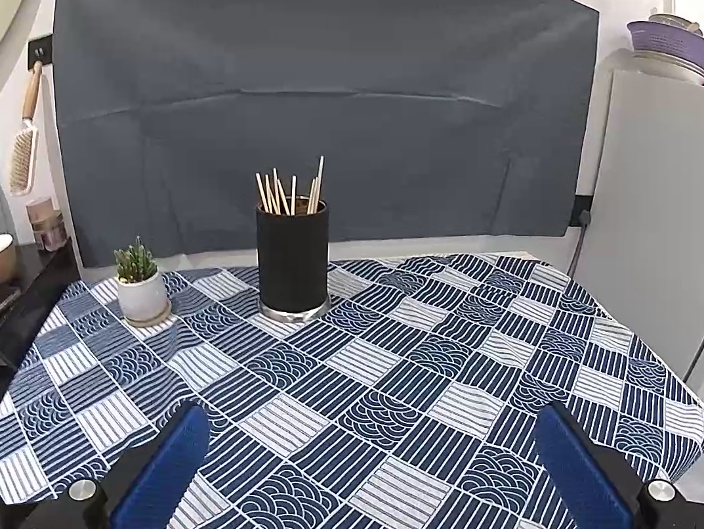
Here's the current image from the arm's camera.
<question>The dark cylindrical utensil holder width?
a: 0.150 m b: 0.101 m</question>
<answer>b</answer>
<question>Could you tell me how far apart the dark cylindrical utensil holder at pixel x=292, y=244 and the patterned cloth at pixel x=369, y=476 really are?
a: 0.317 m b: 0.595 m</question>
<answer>a</answer>
